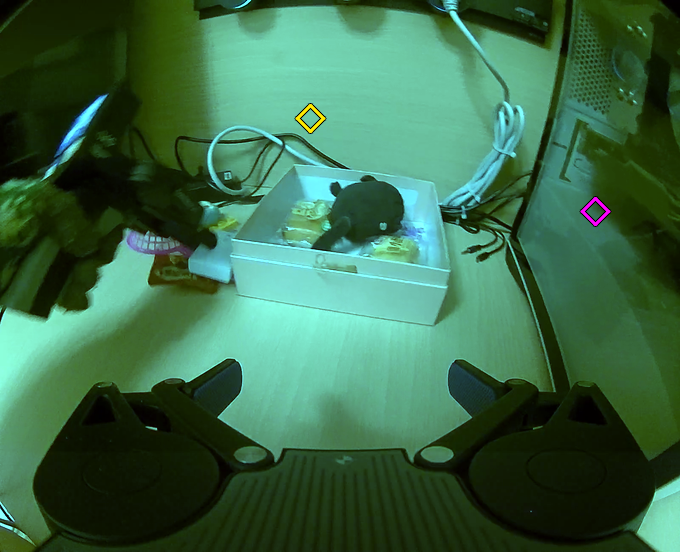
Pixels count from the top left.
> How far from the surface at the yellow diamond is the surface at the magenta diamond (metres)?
0.387 m.
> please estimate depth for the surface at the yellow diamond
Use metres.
0.410 m.
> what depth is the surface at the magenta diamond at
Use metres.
0.203 m.
